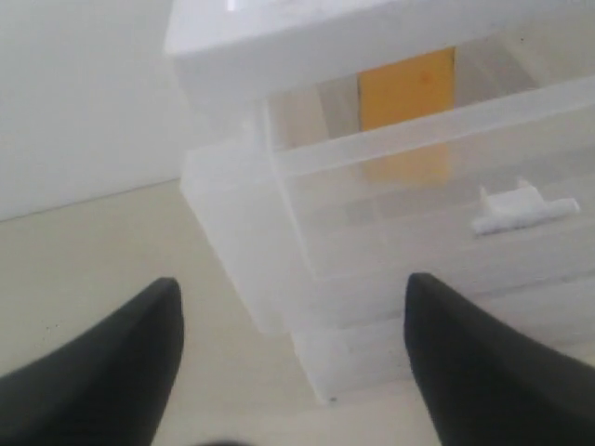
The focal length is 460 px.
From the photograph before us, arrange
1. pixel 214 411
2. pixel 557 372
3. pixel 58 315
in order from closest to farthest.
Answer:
pixel 557 372, pixel 214 411, pixel 58 315

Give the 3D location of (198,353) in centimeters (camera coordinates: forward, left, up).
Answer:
(32.8, 6.9, -10.8)

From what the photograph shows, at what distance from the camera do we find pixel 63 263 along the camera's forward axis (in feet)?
1.390

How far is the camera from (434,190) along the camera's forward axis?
0.201m

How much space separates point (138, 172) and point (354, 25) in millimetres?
393

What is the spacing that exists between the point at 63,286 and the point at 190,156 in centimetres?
16.3

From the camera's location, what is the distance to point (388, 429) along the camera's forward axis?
10.48 inches

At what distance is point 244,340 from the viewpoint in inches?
12.88

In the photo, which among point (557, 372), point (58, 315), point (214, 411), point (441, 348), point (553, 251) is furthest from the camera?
point (58, 315)

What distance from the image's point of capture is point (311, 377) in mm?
278

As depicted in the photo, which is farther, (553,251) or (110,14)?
(110,14)

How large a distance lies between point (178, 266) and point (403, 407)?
21.2 centimetres

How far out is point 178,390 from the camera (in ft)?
1.020

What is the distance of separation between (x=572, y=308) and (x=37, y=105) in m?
0.432

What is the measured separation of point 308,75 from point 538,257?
0.537ft

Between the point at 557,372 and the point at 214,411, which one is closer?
the point at 557,372

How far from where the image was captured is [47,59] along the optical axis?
376 millimetres

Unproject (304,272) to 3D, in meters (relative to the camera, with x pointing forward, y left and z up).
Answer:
(0.231, -0.004, -0.036)

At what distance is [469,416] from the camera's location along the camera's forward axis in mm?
88

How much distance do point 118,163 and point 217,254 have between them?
155mm

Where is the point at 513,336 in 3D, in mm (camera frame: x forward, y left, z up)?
(87, -41, -25)

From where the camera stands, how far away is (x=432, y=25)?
12.2 cm

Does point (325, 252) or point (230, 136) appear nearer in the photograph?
point (325, 252)
